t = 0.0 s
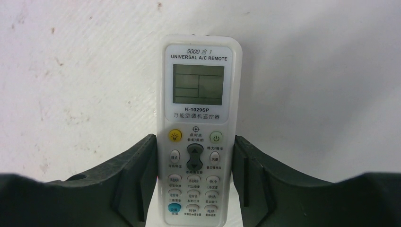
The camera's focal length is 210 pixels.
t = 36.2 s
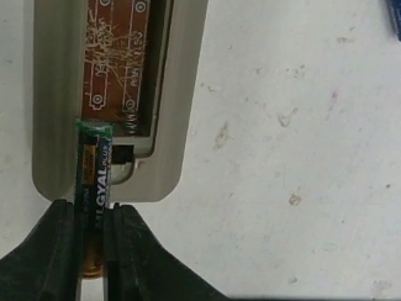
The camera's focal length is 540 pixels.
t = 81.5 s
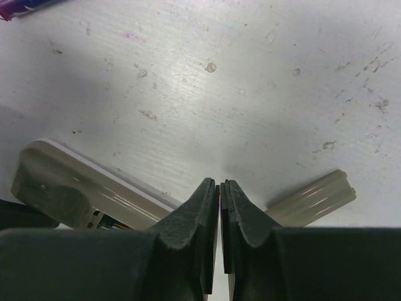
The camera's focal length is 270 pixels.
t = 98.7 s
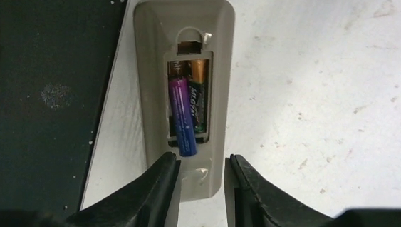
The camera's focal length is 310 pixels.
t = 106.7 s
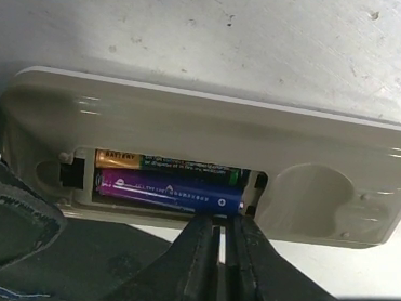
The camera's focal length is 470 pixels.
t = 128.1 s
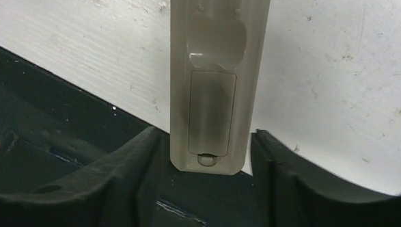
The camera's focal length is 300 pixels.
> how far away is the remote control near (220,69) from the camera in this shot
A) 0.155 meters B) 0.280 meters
A
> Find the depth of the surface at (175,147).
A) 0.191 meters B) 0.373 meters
A
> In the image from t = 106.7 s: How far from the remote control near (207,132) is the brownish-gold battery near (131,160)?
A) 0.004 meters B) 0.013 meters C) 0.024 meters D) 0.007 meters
C
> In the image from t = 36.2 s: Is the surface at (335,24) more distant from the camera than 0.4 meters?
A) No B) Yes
A
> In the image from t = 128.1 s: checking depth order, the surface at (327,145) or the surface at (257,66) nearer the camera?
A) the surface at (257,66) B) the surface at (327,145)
A
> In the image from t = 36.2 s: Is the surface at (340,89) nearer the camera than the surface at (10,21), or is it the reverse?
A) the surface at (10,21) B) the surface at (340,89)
A
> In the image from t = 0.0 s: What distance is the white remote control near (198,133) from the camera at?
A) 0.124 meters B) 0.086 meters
A
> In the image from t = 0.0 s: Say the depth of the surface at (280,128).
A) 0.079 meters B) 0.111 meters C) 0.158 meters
C
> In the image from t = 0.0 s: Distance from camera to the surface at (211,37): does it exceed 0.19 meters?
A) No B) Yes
A
